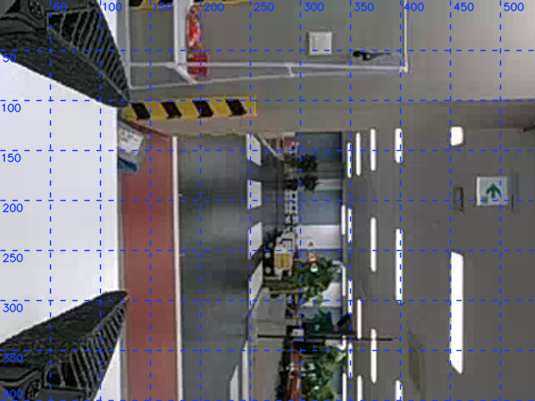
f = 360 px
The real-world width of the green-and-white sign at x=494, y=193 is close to 0.2m.
